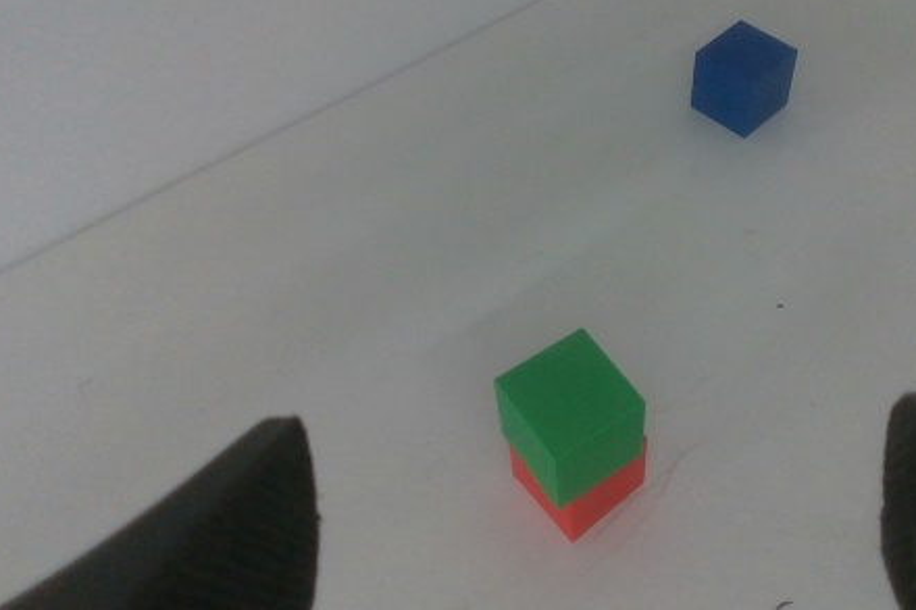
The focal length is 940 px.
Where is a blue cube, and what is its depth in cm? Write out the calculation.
Position in the image: (746, 80)
Edges: (695, 54), (785, 101)
Apparent span = sqrt((785 - 695)^2 + (101 - 54)^2) = 102 px
Actual span ≈ 7.4 cm
Depth = focal length * actual span / apparent span = 940 * 7.4 / 102 = 68.2 cm
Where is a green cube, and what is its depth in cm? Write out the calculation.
Position in the image: (567, 407)
Edges: (532, 356), (611, 473)
Apparent span = sqrt((611 - 532)^2 + (473 - 356)^2) = 141 px
Actual span ≈ 6.9 cm
Depth = focal length * actual span / apparent span = 940 * 6.9 / 141 = 46.0 cm
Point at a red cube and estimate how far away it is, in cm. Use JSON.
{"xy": [579, 515], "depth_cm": 46.4}
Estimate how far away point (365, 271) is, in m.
0.61
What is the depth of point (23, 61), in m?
0.53
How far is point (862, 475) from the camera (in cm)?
49.8
